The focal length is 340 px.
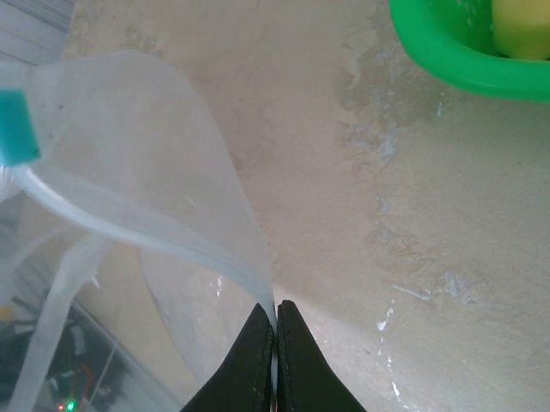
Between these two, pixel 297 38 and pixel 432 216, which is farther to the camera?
pixel 297 38

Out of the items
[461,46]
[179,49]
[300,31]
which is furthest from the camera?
[179,49]

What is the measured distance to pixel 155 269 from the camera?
376 millimetres

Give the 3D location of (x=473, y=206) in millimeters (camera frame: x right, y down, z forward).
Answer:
(133, 2, 223)

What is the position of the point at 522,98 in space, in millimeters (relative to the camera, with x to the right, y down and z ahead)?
(102, -44, 138)

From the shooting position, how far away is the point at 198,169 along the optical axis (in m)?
0.34

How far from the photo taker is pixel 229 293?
314mm

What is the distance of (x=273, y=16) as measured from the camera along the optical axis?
31.9cm

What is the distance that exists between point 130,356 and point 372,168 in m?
0.35

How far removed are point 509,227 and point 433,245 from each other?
4.6cm

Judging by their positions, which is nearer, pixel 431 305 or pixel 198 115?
pixel 431 305

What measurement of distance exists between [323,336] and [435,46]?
0.709ft

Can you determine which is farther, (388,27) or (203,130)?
(203,130)

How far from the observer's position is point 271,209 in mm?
305

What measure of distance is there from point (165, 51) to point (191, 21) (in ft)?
0.15

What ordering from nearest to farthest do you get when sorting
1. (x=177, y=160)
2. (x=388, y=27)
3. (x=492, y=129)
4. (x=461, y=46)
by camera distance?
(x=461, y=46) < (x=492, y=129) < (x=388, y=27) < (x=177, y=160)

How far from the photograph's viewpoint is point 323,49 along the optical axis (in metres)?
0.29

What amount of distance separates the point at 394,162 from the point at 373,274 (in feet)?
0.28

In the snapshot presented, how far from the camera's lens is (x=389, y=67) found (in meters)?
0.26

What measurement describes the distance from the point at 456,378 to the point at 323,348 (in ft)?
0.31

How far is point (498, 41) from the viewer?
19.6 centimetres

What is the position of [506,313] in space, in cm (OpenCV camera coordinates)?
(14.6, 6.9, 20.9)

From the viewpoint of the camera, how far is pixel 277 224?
0.30 meters
